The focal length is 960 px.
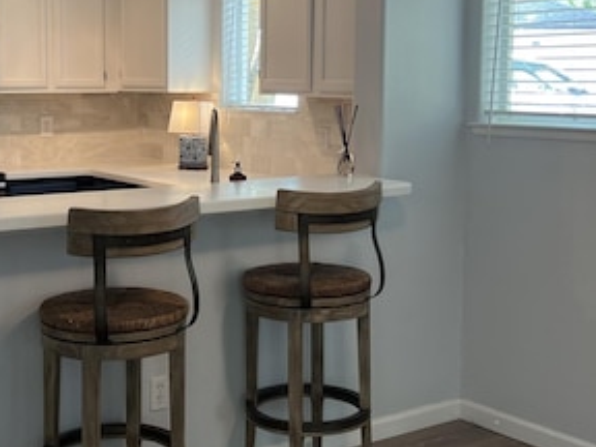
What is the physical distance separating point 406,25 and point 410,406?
4.99ft

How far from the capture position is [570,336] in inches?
144

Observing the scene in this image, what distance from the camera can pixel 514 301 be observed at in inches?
152

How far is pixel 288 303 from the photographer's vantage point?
312 cm

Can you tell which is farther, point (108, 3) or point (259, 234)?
point (108, 3)

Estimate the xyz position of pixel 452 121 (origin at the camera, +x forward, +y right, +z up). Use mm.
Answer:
(3905, 624, 419)

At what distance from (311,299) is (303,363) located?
1.20 ft

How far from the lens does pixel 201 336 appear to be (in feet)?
10.8

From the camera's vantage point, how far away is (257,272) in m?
3.30

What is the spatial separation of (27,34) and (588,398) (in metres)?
3.55

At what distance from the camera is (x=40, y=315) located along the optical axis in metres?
2.78

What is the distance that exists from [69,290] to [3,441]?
0.49 metres

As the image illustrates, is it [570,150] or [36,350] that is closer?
[36,350]

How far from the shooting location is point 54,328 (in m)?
2.70

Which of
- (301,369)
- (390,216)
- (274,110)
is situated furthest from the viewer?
(274,110)

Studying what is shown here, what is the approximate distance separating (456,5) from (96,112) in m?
2.89

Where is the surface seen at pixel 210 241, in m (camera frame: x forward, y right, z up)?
(3.27, -0.30, -0.06)

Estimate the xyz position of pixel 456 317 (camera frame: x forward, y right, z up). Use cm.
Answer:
(405, 65, -38)

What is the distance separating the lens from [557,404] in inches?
147

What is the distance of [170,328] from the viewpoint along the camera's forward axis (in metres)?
2.74

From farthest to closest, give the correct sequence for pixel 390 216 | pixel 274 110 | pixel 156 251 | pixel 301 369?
pixel 274 110
pixel 390 216
pixel 301 369
pixel 156 251

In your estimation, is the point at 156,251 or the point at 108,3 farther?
the point at 108,3

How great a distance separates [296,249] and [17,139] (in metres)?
2.85
